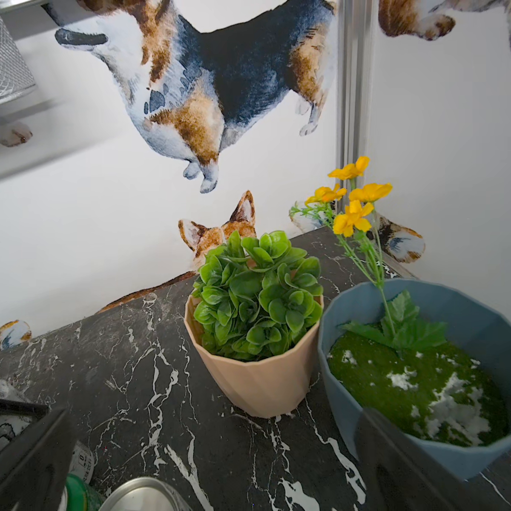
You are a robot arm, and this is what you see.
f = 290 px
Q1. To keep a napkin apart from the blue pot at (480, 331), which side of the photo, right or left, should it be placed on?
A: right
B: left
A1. B

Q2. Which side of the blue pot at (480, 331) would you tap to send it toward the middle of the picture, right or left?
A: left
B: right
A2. B

